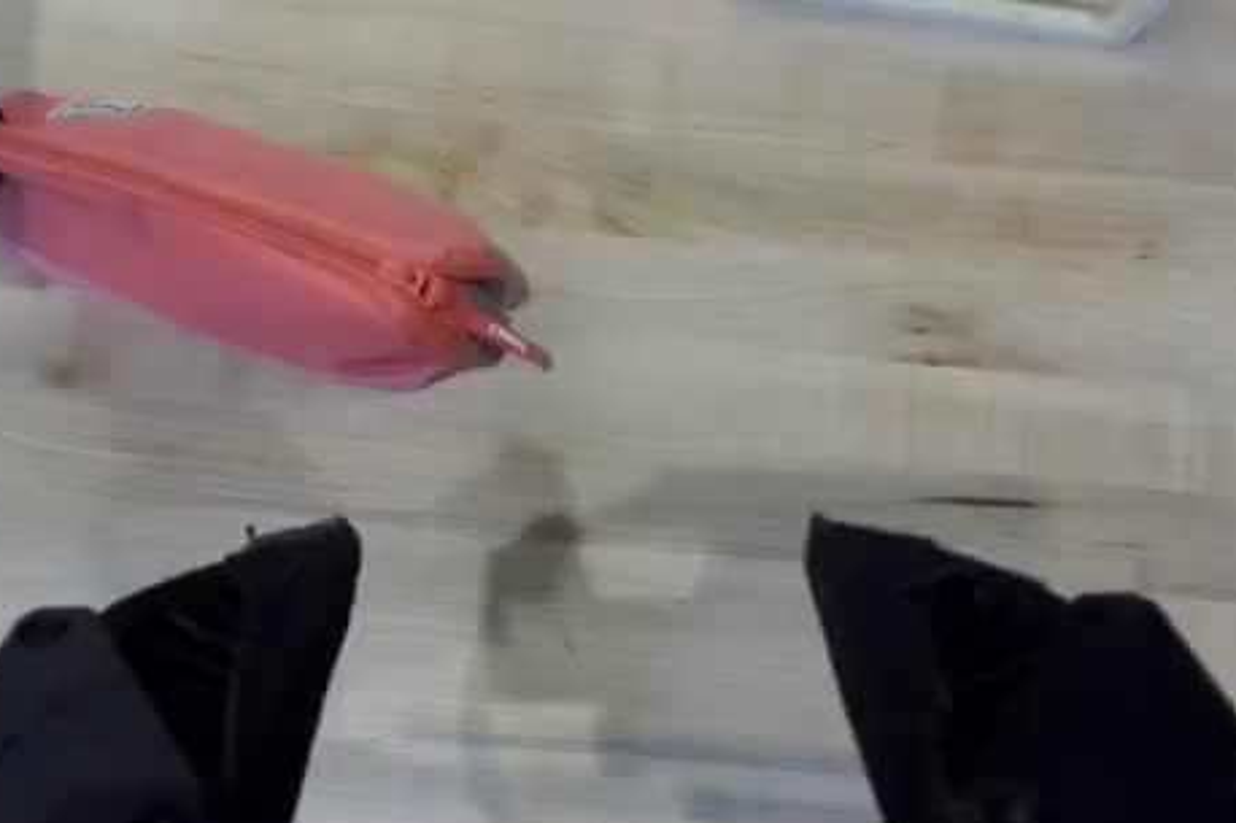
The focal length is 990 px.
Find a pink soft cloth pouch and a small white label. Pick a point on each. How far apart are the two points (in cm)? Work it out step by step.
Pink soft cloth pouch: at (225, 228), depth ~ 34.9 cm
Small white label: at (82, 106), depth ~ 37.8 cm
Offset in the image plane ~ 8.5 cm
Depth offset = 37.8 - 34.9 = 2.9 cm
Distance = sqrt(offset in the image plane**2 + depth offset**2) = sqrt(8.5**2 + 2.9**2) = 9.0 cm
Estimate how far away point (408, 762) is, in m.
0.422
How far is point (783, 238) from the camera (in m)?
0.436
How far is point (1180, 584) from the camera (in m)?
0.426
